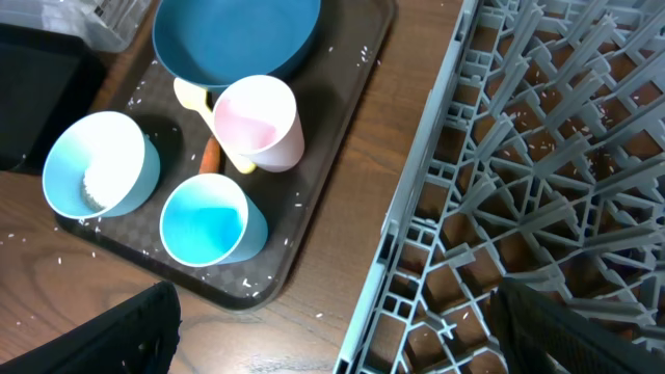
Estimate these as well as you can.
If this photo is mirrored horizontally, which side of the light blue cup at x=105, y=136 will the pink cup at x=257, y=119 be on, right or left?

Left.

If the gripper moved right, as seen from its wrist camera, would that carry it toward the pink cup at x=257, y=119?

No.

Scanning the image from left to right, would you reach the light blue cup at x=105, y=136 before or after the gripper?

Before.

